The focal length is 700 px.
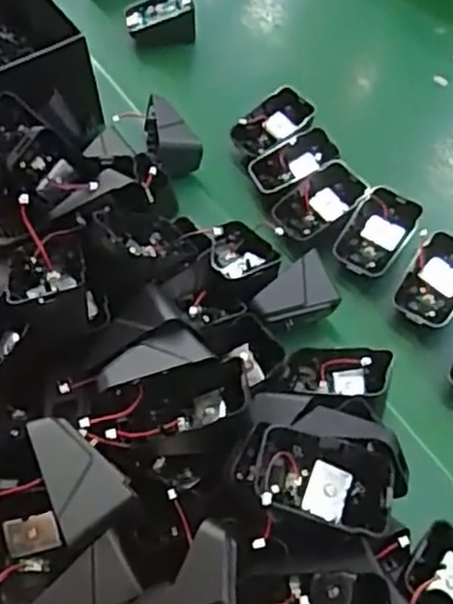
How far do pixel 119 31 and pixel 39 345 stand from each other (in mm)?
411

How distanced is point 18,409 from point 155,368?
114 millimetres

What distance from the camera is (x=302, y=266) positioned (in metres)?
0.47

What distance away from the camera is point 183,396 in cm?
40.0

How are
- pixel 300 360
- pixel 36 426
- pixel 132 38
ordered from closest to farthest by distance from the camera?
pixel 36 426
pixel 300 360
pixel 132 38

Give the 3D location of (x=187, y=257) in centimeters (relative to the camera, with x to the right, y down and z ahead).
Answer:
(-2.5, -2.8, 45.4)

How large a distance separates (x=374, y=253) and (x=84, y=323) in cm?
22.6

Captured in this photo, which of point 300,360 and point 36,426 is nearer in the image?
point 36,426

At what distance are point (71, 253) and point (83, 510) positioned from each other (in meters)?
0.17

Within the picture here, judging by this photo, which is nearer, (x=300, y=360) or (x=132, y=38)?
(x=300, y=360)

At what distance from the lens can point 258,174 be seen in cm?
58.0

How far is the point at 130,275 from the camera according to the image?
42.3 centimetres

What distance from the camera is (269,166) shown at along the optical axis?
0.57m

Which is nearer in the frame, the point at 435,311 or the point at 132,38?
the point at 435,311

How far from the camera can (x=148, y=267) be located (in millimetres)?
420

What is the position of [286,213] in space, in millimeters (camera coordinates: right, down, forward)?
(47, -68, 544)

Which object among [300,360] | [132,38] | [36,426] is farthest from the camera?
[132,38]

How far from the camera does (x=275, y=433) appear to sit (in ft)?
1.14

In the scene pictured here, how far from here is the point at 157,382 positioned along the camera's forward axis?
0.39m

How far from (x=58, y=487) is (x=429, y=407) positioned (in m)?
0.25

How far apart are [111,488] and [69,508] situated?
0.074 feet

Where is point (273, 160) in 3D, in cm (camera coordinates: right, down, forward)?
(3.9, -11.5, 57.1)

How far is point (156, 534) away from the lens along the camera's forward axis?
36.5 centimetres
